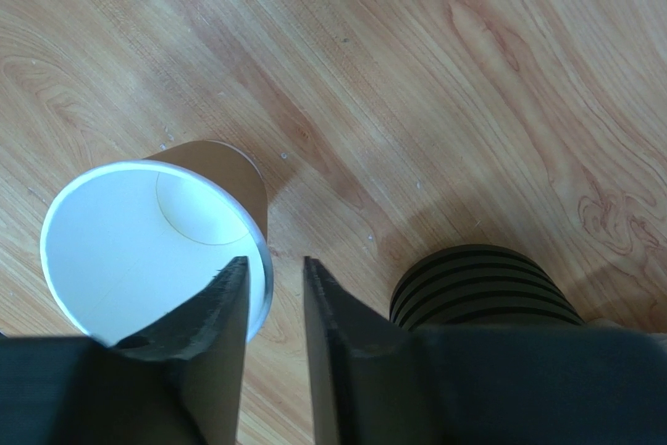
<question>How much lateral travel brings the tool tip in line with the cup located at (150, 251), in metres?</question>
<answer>0.064 m left</answer>
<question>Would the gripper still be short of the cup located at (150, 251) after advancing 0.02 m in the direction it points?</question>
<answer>yes</answer>
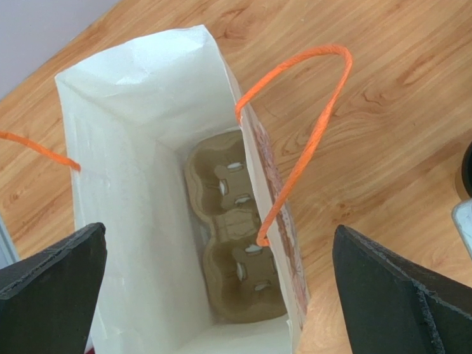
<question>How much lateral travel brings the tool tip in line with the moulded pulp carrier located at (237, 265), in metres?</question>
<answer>0.020 m right</answer>
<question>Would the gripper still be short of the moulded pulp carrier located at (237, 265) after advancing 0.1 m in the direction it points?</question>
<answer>yes</answer>
